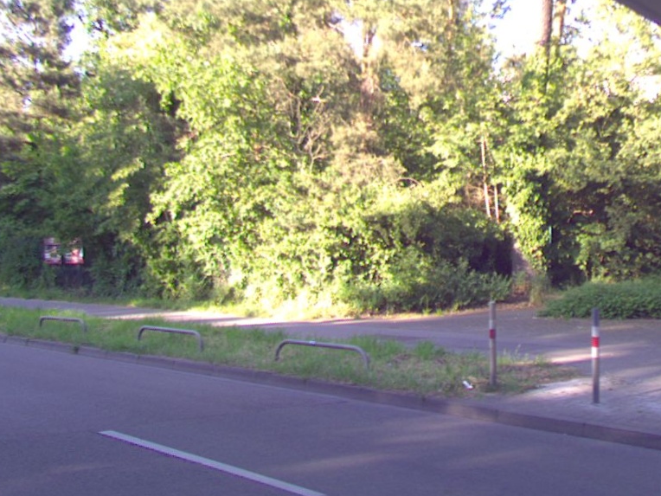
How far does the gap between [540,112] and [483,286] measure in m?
4.20

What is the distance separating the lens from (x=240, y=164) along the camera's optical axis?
2166 cm

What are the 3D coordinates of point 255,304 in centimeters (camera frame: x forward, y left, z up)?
(2128, 173, -130)

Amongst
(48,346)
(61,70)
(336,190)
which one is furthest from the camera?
(61,70)

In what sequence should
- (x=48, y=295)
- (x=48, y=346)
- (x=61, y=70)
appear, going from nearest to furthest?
(x=48, y=346) → (x=48, y=295) → (x=61, y=70)

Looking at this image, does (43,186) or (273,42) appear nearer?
(273,42)

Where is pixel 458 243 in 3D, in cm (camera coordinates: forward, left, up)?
(2063, -309, 10)

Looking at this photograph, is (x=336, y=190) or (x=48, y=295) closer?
(x=336, y=190)

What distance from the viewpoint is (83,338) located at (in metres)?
16.1

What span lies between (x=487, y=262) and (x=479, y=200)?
2.56 meters

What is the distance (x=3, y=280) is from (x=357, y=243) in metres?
16.5

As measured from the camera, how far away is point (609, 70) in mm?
19809

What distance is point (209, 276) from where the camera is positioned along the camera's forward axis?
22735 mm

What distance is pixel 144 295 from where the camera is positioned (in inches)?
984

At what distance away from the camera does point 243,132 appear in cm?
2066

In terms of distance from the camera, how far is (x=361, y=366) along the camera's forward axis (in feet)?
38.2

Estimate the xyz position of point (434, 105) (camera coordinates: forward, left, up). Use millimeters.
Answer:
(21733, -2663, 3535)

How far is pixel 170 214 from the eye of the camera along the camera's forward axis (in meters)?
23.6

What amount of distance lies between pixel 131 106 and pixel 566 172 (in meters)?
12.1

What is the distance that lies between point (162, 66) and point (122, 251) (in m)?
6.38

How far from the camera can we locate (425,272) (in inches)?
771

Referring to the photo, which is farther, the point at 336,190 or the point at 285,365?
the point at 336,190

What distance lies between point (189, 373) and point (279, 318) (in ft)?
22.8
